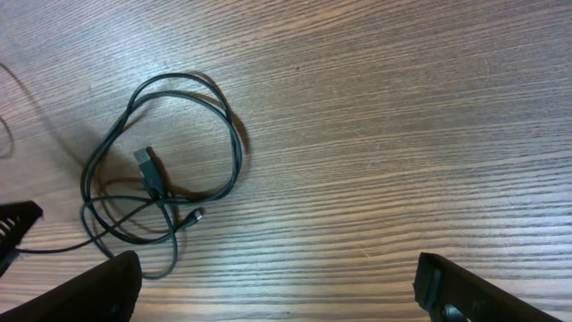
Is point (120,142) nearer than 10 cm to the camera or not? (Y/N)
N.

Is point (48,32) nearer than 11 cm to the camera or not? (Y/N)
N.

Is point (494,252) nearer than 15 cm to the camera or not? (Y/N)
N.

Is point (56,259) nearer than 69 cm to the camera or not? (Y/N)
Y.

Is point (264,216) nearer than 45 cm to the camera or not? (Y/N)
Y.

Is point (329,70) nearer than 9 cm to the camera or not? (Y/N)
N.

